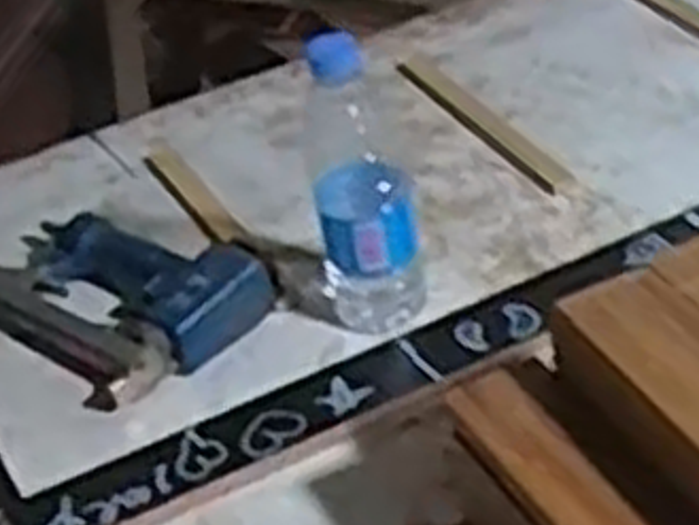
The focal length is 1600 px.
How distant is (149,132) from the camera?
1334mm

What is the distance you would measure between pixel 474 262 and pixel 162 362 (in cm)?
24.4

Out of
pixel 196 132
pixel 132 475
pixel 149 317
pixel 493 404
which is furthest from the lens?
pixel 196 132

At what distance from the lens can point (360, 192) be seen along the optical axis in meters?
1.052

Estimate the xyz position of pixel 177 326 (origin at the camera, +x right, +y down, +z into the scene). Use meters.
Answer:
(-0.114, 0.042, 1.068)

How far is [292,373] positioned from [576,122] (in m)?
0.362

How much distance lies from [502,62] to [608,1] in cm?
12.9

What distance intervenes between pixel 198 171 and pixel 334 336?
289mm

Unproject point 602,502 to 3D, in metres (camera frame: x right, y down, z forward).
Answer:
(0.127, 0.121, 0.811)

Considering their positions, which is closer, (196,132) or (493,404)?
(493,404)

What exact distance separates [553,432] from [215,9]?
2.132 metres

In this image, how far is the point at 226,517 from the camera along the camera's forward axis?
0.965 metres

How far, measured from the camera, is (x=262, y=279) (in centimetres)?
108.8

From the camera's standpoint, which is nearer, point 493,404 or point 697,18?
point 493,404

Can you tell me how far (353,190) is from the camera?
1.058 meters

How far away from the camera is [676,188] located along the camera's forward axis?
118.6 cm

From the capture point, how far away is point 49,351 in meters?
1.147

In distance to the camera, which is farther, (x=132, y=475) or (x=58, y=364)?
(x=58, y=364)

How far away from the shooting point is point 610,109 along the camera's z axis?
130.3 centimetres

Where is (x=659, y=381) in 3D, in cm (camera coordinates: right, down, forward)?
(14.8, 5.7, 76.9)

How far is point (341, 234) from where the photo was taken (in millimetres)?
1080

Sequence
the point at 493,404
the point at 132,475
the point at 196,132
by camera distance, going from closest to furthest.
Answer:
the point at 493,404 < the point at 132,475 < the point at 196,132

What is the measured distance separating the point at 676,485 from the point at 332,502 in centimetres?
24.2
